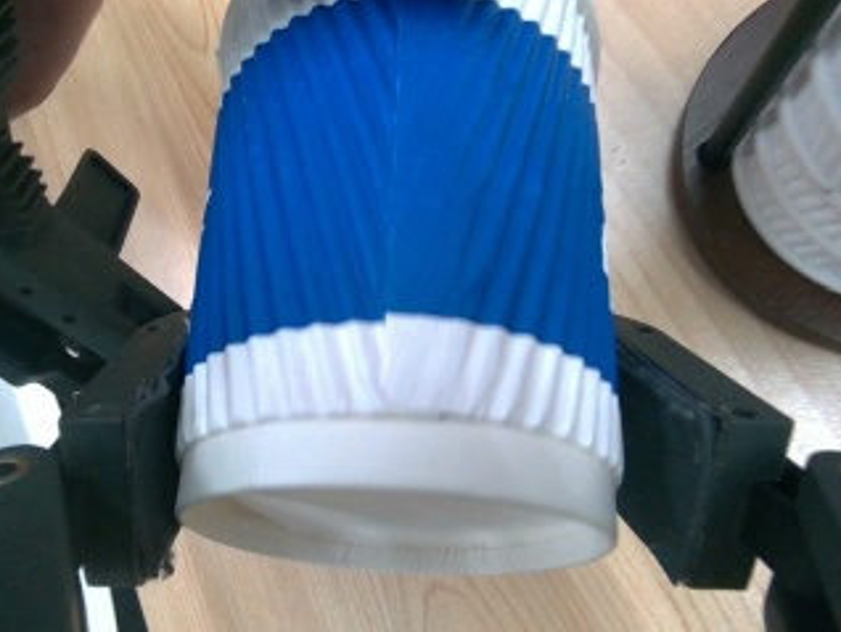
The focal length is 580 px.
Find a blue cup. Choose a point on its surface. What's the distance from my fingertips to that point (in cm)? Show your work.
Where the fingertips would meet: at (387, 358), depth: about 11.2 cm
Blue cup: at (398, 197), depth: about 6.4 cm
Ahead = object depth - fingertip depth = 6.4 - 11.2 = -4.8 cm
Right of the fingertips: about -0.3 cm
Down from the fingertips: about -2.1 cm
Straight-line distance = sqrt(ahead^2 + right^2 + down^2) = sqrt((-4.8)^2 + (-0.3)^2 + (-2.1)^2) = 5.2 cm
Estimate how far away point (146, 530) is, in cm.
7.2
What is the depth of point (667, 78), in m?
0.169
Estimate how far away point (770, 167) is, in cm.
13.1
